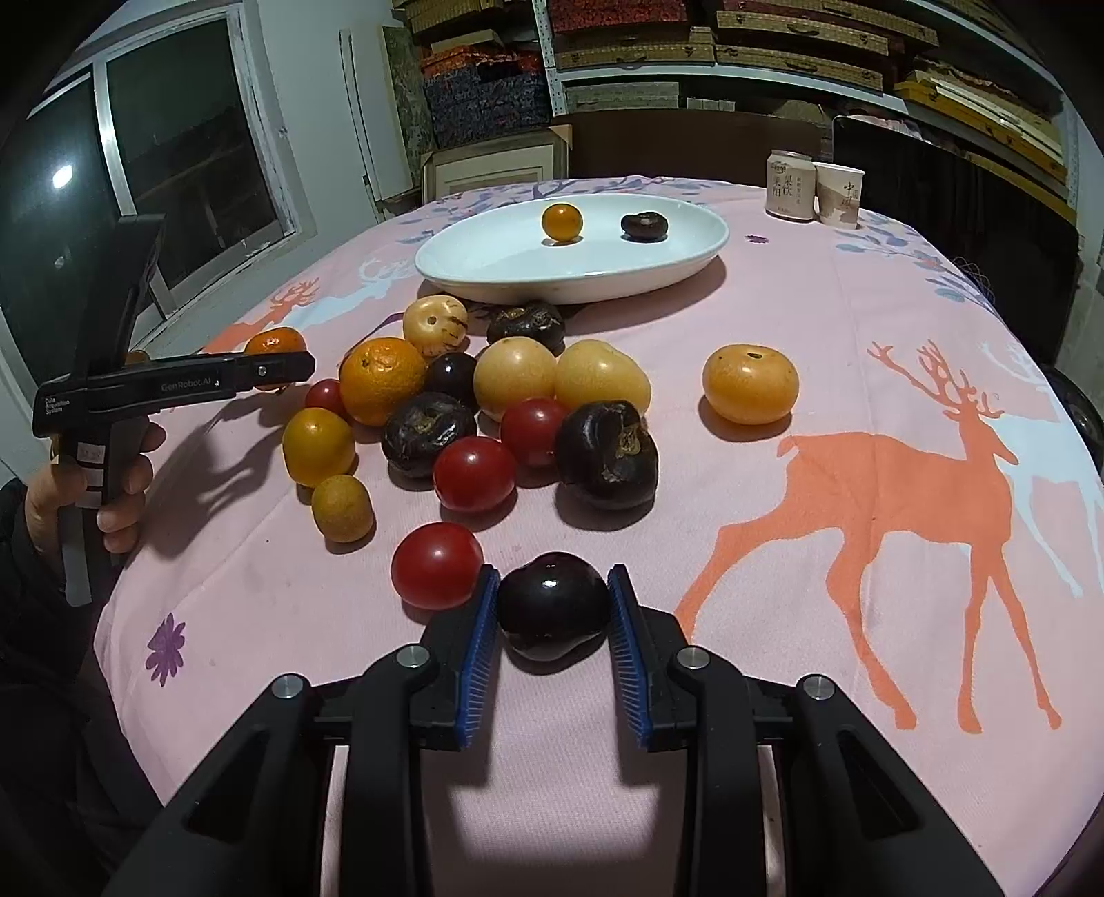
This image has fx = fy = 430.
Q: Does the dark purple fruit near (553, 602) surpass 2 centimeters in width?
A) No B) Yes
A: B)
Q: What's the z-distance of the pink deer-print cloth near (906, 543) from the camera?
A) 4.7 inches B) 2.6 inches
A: A)
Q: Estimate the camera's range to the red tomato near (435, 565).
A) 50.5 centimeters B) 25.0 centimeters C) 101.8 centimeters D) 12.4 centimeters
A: D)
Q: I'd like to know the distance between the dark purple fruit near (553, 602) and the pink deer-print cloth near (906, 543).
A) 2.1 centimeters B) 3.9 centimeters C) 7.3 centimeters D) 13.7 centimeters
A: D)
